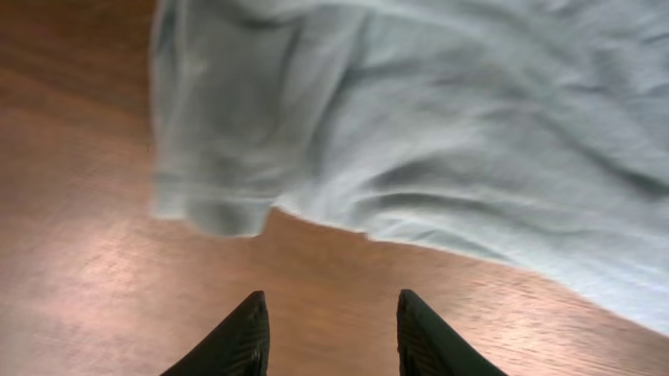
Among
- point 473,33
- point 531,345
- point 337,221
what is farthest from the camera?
point 531,345

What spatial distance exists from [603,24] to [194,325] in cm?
20.6

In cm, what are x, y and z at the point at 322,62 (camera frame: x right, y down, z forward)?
(-0.4, -4.2, 11.2)

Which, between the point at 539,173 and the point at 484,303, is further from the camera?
the point at 484,303

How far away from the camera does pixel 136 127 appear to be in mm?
135

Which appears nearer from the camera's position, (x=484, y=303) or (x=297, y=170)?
(x=297, y=170)

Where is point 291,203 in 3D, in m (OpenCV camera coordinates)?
(-0.017, 0.006, 0.129)

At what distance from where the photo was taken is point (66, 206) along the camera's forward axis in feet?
0.481

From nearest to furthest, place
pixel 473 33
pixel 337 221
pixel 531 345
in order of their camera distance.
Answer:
pixel 473 33
pixel 337 221
pixel 531 345

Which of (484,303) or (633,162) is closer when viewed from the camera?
(633,162)

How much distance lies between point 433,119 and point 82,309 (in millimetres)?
184

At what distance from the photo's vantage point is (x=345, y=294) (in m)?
0.155

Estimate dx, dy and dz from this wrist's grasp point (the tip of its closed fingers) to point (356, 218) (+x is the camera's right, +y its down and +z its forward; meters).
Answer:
(0.009, -0.022, 0.036)

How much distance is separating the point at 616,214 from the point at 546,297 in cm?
4.6

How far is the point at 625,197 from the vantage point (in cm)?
12.9

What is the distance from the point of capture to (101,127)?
13.5 cm

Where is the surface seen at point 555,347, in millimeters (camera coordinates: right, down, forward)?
(104, 75, 159)

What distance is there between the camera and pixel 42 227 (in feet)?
0.493

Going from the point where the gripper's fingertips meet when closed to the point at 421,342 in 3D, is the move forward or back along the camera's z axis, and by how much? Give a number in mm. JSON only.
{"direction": "back", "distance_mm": 25}

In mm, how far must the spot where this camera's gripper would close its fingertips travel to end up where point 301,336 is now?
79

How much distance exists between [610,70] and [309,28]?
0.105m

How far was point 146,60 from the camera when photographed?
0.416ft

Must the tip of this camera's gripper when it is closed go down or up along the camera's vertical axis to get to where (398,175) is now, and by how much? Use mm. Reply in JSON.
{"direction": "up", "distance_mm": 38}

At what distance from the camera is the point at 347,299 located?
6.12 inches

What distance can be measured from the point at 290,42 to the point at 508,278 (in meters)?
0.132

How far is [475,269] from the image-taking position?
5.84 inches

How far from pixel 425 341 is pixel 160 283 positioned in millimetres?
135
